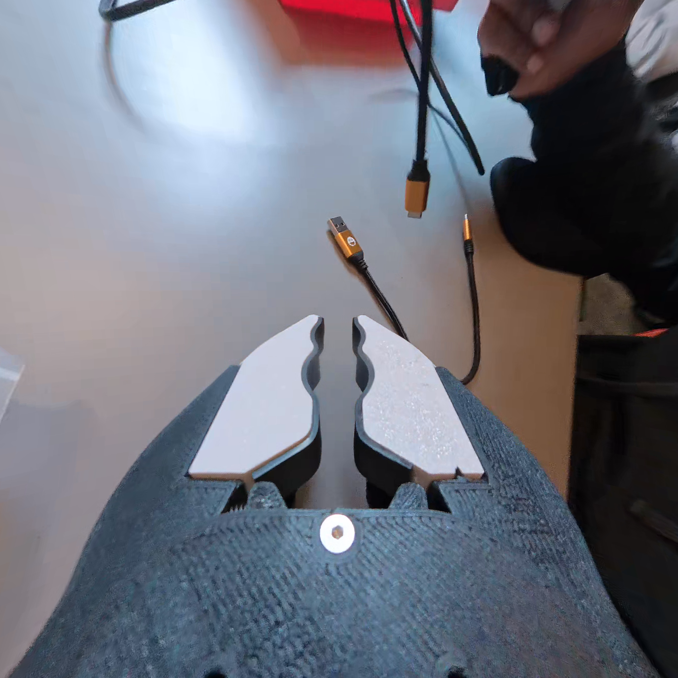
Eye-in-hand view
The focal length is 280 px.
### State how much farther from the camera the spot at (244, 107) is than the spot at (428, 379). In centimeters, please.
around 11.1 cm

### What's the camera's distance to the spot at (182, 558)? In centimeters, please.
around 4.7 cm

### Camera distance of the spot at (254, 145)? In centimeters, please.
around 19.6 cm

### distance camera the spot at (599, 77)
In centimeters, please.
around 22.7 cm

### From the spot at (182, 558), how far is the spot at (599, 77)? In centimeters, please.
around 38.3 cm

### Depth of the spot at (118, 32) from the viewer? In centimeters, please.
around 17.6 cm

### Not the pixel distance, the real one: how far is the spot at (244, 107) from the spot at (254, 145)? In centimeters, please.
around 3.1 cm

